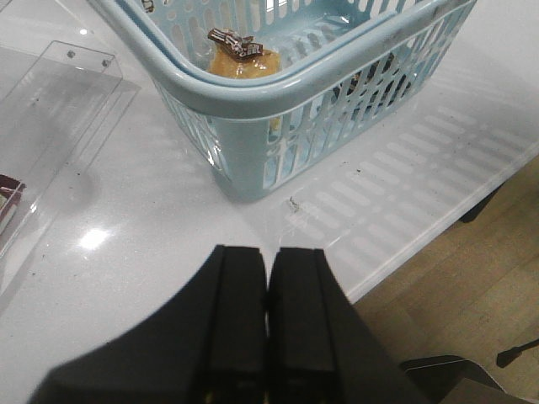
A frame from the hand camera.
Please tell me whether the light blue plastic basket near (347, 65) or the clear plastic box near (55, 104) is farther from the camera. clear plastic box
